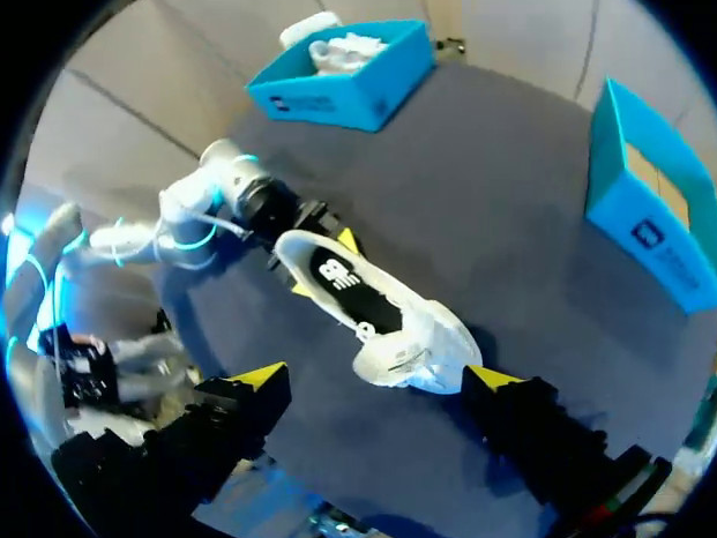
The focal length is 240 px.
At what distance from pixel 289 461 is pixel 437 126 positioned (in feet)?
2.221

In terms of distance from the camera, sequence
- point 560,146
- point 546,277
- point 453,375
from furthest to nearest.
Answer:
point 560,146, point 546,277, point 453,375

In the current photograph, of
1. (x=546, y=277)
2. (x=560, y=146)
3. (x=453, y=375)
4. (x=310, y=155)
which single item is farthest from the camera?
(x=310, y=155)

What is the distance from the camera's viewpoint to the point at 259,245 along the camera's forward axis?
0.454 metres

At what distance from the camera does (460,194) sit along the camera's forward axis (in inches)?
13.40

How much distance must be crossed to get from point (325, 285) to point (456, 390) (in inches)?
8.76

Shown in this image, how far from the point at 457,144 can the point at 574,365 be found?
1.328 ft

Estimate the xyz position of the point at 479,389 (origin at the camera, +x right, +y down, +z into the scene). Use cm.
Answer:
(5.2, 5.3, 8.7)

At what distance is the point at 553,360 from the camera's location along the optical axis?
0.237 meters

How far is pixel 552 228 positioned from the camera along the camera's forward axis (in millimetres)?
277

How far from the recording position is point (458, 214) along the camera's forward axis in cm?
33.4

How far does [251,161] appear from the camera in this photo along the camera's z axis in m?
0.374

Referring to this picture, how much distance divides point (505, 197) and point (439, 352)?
0.255 metres

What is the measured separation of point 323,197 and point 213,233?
22.6cm

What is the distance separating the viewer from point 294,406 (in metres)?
0.349

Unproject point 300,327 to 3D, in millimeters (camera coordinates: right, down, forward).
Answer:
(-94, 93, 378)

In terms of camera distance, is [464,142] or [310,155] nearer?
[464,142]

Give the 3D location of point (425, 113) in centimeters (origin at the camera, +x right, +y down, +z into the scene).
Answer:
(12.7, -31.3, 40.1)

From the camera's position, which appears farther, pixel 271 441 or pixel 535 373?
pixel 271 441

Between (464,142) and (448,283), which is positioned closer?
(448,283)

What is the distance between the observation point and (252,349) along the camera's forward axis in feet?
1.323

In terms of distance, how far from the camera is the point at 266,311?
1.346 feet

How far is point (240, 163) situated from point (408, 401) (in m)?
0.464
